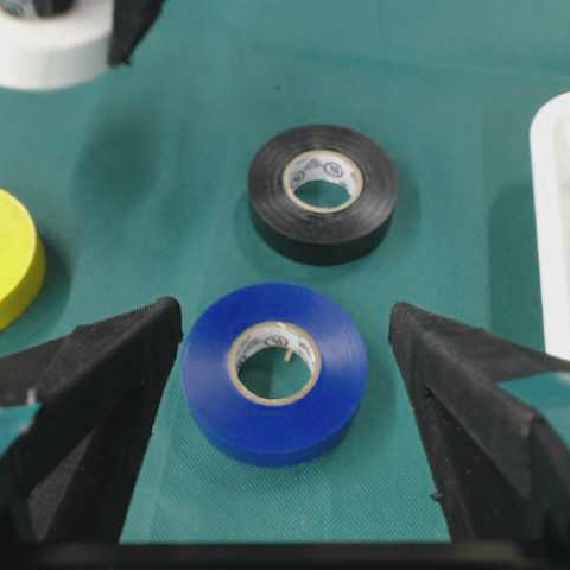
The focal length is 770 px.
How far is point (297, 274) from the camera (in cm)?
35.0
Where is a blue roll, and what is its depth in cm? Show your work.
Position in the image: (257, 430)
Endpoints: (188, 398), (365, 349)
Span in pixels = sqrt((365 - 188)^2 + (398 - 349)^2) = 184 px
Real span: about 7.3 cm
Distance from the camera = focal length * real span / span in pixels = 770 * 7.3 / 184 = 30.5 cm
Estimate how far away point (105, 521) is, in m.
0.12
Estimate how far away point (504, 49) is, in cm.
43.1
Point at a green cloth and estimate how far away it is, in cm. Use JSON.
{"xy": [127, 165], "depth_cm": 38.1}
